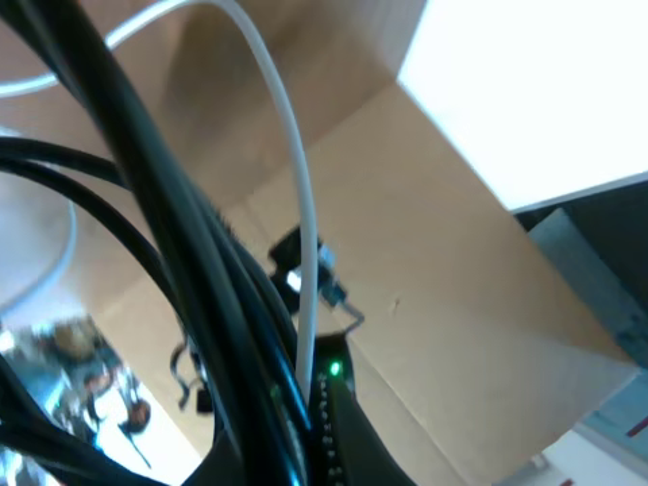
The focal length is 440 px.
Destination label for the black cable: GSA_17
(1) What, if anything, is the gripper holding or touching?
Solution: No gripper is clearly visible, so it cannot be determined whether anything is being held or touched.
(2) Point (363, 43) and the cardboard panel near (474, 270): which is further from the camera? Answer in a sentence.
Solution: Of point (363, 43) and the cardboard panel near (474, 270), the camera is farther from the cardboard panel near (474, 270).
(3) Need the farther of point (366, 270) and point (308, 88) from the camera. Answer in a sentence.
Solution: Comparing point (366, 270) with point (308, 88), the object at greater depth is point (366, 270).
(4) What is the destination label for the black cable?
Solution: GSA_17
(5) depth of point (508, 297)
(in cm) Answer in a sentence.
Solution: From the lens, point (508, 297) is about 90.9 centimetres away.
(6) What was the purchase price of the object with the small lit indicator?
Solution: The photo cannot show this.
(7) From the camera, how far is point (114, 31) in cm? Answer in a sentence.
Solution: Along the camera's viewing axis, point (114, 31) is 27.3 centimetres out.
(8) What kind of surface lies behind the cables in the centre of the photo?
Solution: A plain brown, cardboard-like surface.
